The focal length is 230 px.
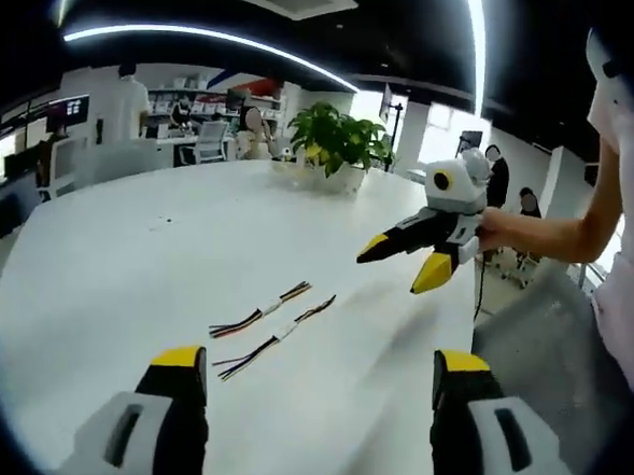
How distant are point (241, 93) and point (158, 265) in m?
4.705

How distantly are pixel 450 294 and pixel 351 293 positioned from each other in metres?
0.202

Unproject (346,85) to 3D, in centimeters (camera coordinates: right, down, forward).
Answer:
(74.0, -408.1, 506.6)

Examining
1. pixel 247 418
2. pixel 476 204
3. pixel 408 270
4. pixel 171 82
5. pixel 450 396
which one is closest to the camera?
pixel 450 396

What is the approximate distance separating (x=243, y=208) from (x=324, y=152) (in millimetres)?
328

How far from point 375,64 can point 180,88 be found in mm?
4469

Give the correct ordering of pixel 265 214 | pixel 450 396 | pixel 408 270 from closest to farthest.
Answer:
pixel 450 396 → pixel 408 270 → pixel 265 214

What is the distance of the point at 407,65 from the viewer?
3.232 m

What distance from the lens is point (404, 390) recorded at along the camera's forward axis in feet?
0.606

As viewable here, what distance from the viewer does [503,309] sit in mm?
263

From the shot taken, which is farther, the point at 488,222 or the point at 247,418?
the point at 488,222

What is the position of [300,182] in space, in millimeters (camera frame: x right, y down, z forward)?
(-59, -199, 807)

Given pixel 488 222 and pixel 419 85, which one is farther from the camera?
pixel 419 85

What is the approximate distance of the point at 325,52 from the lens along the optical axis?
3557mm

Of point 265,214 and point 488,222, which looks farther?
point 265,214

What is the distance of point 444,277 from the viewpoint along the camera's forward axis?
0.685 ft

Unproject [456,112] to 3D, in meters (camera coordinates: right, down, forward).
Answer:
(3.330, -3.062, 4.088)

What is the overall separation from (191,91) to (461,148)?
225.09 inches

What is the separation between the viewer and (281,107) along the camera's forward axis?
18.559 feet

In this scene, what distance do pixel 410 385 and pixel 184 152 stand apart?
141.14 inches

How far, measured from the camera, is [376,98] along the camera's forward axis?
4.985 meters

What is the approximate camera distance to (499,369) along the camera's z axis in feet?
0.599

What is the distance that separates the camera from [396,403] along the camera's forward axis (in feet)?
0.559
